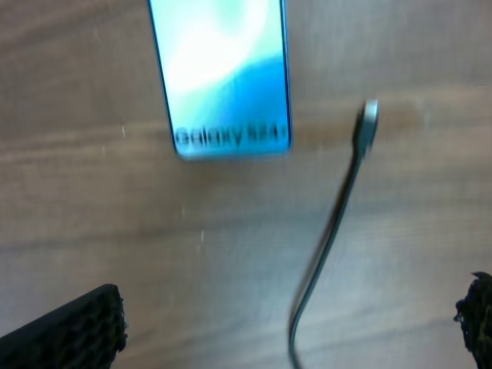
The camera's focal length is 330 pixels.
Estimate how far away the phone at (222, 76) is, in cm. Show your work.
Actual size ~ 7.4 cm
Edge pixels: (162, 80), (287, 73)
Apparent size = sqrt((287 - 162)**2 + (80 - 73)**2) = 125 px
Depth = focal length * actual size / apparent size = 330 * 7.4 / 125 = 19.5 cm
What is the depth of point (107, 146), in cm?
21.7
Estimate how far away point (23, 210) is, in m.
0.23
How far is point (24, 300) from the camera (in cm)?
26.0
